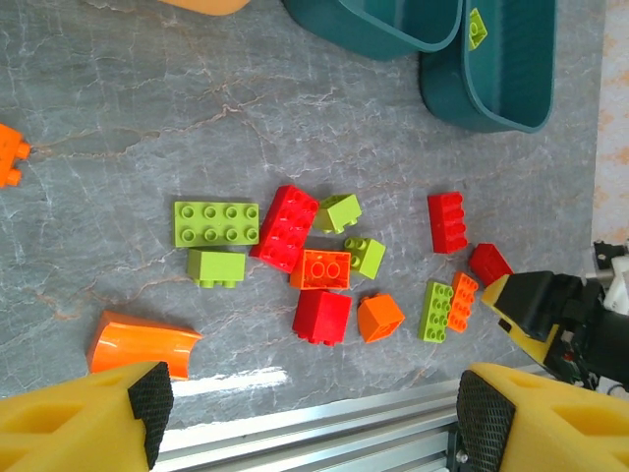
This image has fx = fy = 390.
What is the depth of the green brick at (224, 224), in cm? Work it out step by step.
True span ~ 6.3 cm
Opposite edges: (174, 224), (258, 224)
Apparent span = 258 - 174 = 84 px
Depth = focal length * true span / apparent span = 390 * 6.3 / 84 = 29.2 cm
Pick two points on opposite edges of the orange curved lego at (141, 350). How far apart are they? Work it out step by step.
True span ~ 6.5 cm
Opposite edges: (93, 340), (188, 361)
Apparent span = sqrt((188 - 93)**2 + (361 - 340)**2) = 97 px
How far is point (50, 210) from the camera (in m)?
0.233
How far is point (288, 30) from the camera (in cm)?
32.0
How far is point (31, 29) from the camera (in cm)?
22.6
